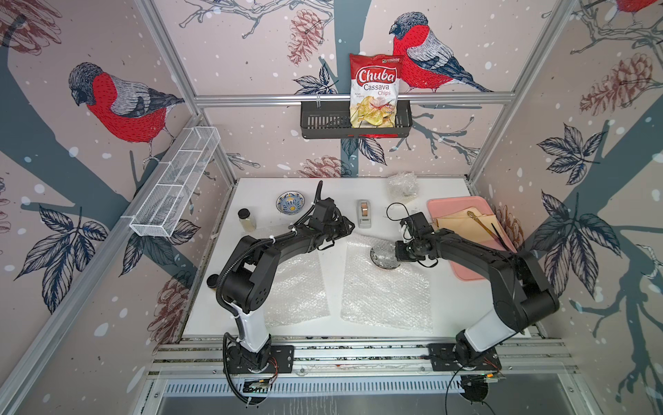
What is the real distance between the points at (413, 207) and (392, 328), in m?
0.511
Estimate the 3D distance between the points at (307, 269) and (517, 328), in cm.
64.3
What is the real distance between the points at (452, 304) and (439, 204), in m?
0.432
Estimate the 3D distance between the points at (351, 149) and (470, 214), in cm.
59.2
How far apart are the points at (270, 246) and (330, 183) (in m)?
0.754
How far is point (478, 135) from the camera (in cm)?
108.8
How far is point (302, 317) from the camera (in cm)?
82.0
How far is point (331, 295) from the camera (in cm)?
87.0
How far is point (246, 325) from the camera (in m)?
0.558
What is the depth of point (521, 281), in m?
0.518
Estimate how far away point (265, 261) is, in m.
0.502
